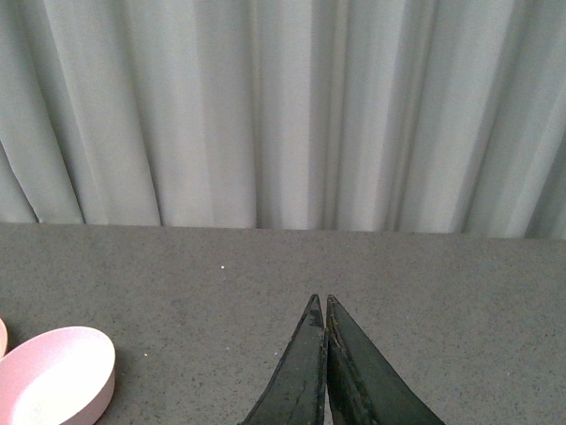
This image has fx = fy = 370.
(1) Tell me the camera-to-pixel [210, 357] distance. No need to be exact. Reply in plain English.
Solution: I'd say 43 centimetres.
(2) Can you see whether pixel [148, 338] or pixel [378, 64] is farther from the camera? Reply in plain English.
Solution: Pixel [378, 64] is more distant.
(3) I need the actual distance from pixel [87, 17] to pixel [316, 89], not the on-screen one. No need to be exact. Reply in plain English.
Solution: My estimate is 32 centimetres.
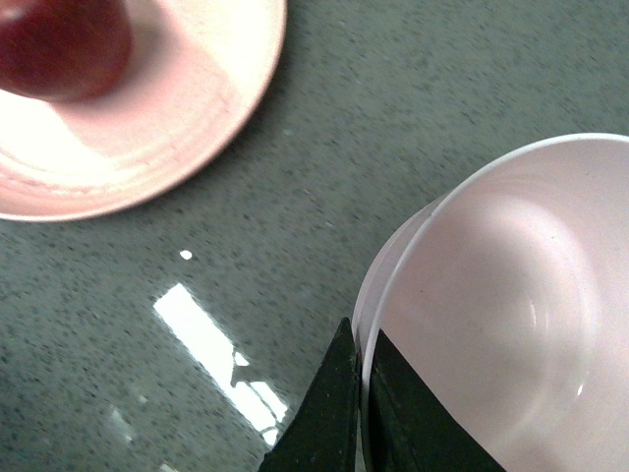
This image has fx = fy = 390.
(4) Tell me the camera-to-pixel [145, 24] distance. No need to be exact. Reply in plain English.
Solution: I'd say 22 centimetres.
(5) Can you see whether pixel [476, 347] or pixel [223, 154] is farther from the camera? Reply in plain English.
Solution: Pixel [223, 154] is more distant.
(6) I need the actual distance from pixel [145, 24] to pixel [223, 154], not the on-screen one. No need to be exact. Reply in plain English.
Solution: My estimate is 9 centimetres.
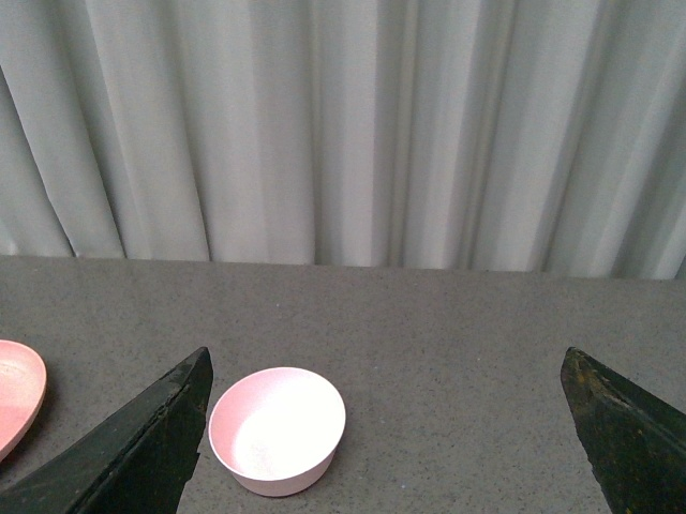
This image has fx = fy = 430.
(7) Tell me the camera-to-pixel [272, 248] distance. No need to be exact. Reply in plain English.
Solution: I'd say 70 centimetres.
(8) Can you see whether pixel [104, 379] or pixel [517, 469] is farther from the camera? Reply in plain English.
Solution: Pixel [104, 379] is more distant.
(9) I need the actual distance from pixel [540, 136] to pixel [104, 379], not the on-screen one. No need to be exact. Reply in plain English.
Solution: My estimate is 64 centimetres.
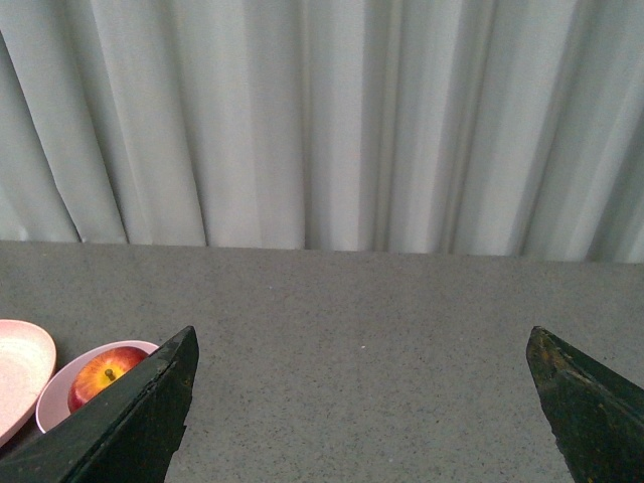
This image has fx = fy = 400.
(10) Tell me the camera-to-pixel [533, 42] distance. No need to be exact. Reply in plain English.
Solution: I'd say 53 centimetres.
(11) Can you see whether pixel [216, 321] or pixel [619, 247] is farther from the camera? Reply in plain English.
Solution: Pixel [619, 247] is more distant.
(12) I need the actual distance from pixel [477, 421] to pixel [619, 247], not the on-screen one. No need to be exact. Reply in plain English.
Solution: My estimate is 48 centimetres.
